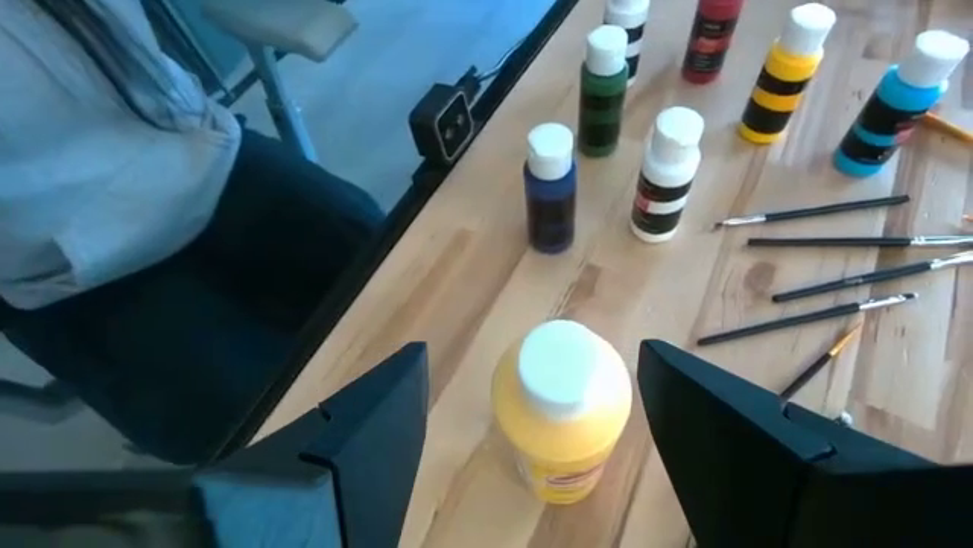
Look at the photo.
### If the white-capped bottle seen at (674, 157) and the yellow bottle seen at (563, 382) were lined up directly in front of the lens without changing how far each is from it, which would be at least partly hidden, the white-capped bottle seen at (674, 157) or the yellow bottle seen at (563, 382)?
the white-capped bottle

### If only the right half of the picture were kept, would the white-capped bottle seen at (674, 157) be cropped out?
no

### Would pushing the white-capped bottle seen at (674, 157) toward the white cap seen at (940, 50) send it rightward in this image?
yes

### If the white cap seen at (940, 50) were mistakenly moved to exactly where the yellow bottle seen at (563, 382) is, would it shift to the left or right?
left

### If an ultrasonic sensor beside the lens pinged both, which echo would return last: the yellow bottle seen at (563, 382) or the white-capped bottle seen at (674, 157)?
the white-capped bottle

